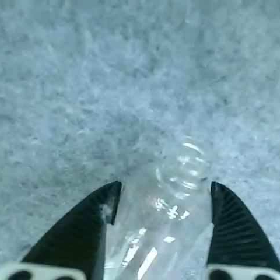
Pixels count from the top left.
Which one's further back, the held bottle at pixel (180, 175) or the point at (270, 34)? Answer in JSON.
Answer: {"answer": "held bottle at pixel (180, 175)"}
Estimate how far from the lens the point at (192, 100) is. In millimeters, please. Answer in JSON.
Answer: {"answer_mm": 122}
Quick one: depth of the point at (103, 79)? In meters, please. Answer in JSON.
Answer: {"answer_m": 0.121}
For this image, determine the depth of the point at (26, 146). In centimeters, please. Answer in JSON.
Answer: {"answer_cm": 13.8}
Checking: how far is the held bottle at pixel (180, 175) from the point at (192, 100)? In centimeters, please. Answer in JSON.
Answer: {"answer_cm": 3.8}
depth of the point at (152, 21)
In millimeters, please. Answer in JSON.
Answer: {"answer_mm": 111}
